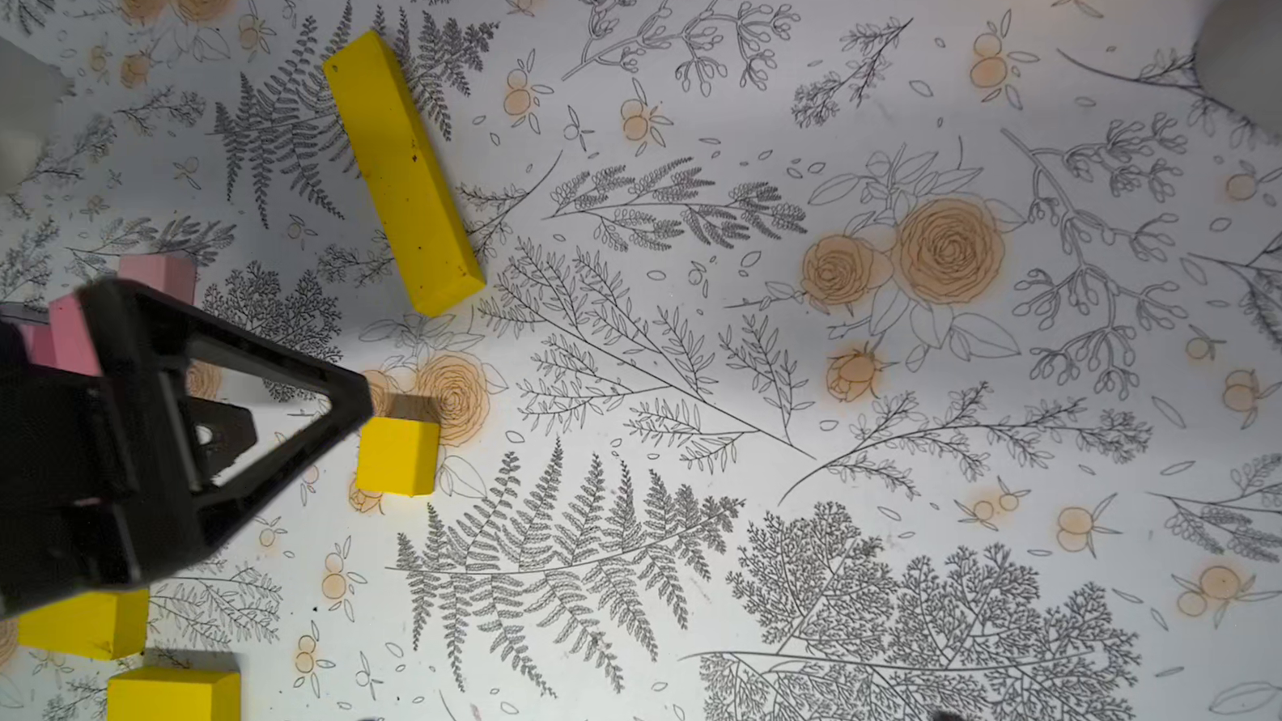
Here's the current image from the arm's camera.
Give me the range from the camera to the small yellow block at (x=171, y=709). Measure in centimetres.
25.5
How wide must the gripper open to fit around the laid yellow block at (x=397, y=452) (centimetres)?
3.3
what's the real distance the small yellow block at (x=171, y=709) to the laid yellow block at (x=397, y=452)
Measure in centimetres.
16.2
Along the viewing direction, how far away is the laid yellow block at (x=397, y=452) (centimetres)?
23.7
